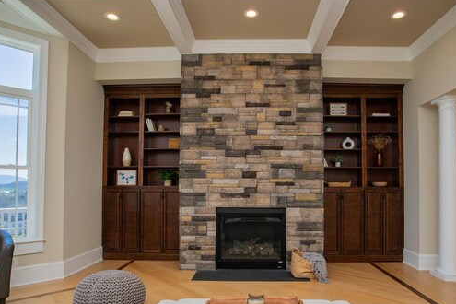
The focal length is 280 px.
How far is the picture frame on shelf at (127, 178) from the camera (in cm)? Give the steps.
Opposite edges: (116, 177), (137, 177)
Actual size ≈ 34.2 cm
Size in pixels = 137 − 116 = 21 px
Distance from the camera = focal length × actual size / size in pixels = 280 × 34.2 / 21 = 456.0 cm
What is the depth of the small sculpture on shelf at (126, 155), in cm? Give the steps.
Opposite edges: (126, 147), (126, 167)
Actual size ≈ 32.3 cm
Size in pixels = 167 − 147 = 20 px
Distance from the camera = focal length × actual size / size in pixels = 280 × 32.3 / 20 = 452.2 cm
